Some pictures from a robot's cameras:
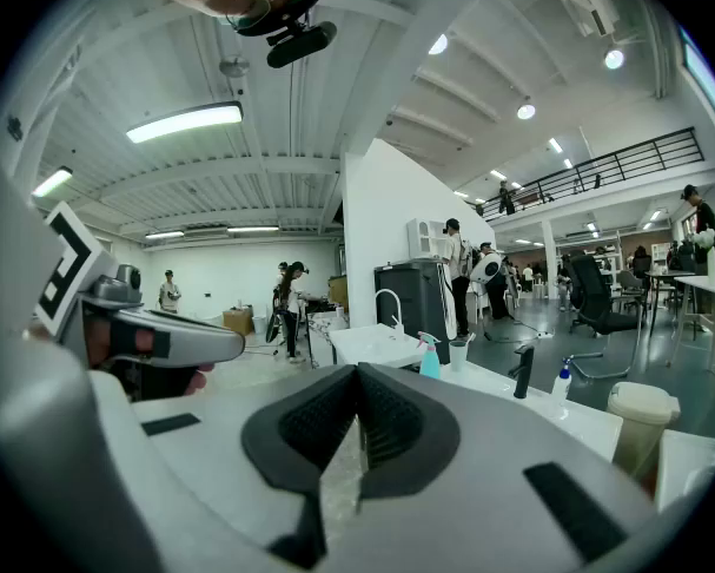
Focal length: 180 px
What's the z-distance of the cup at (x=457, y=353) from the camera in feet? 2.2 feet
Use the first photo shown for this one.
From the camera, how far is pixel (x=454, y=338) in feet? 5.3 feet
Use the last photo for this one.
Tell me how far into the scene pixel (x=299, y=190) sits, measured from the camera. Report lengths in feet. 9.4 feet
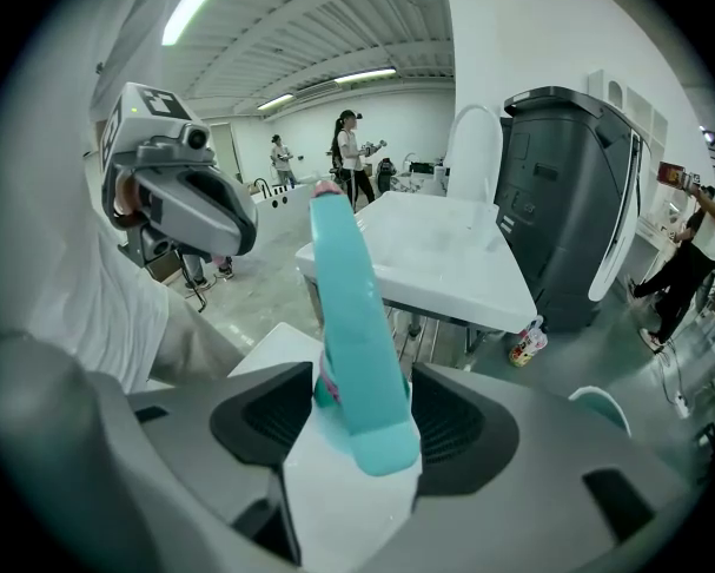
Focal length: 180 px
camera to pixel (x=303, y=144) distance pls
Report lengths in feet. 13.9 feet
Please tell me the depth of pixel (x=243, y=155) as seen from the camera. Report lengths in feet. 11.6 feet
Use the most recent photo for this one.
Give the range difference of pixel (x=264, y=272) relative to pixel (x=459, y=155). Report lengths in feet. 3.2 feet
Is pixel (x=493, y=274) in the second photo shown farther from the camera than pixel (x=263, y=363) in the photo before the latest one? nope
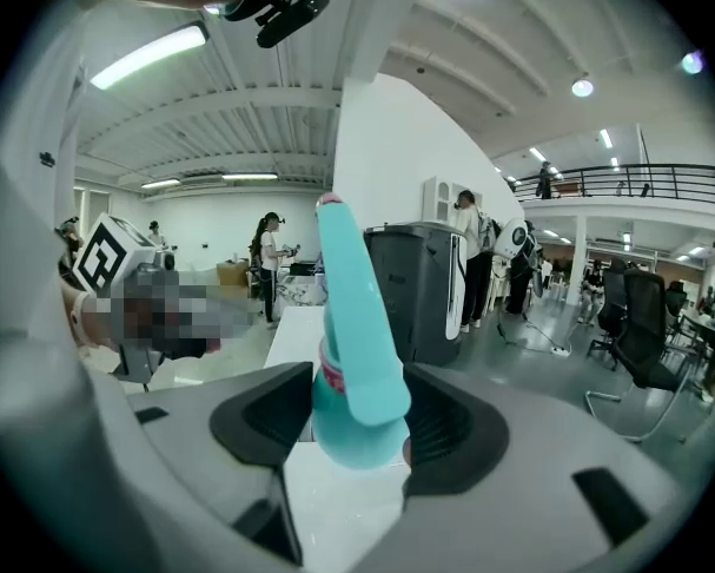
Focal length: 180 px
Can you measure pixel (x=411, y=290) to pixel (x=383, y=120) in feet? 7.2 feet
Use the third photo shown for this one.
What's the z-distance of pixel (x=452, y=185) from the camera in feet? 6.8 feet
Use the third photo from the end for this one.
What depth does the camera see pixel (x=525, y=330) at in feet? 6.4 feet
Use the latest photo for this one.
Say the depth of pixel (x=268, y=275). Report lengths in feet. 7.5 feet
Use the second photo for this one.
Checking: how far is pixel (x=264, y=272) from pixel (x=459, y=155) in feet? 6.3 feet
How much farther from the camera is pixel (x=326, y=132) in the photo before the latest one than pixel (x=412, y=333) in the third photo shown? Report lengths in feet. 9.2 feet
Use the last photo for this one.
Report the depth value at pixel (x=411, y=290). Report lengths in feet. 3.3 feet
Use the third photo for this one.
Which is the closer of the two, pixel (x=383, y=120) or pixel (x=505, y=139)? pixel (x=383, y=120)
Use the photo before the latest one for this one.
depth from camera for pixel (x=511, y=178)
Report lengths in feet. 1.9 feet
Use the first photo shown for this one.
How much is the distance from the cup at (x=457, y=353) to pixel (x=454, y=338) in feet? 3.6 feet
